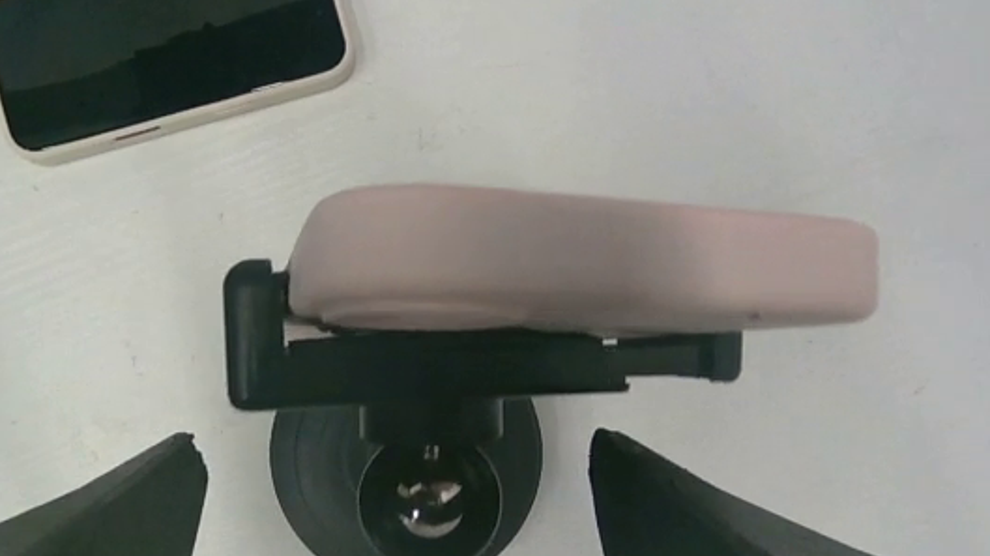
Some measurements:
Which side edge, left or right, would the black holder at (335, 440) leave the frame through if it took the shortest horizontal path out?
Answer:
left
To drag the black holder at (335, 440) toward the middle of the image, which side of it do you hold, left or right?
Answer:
right
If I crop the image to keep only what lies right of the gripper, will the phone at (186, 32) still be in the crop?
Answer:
no
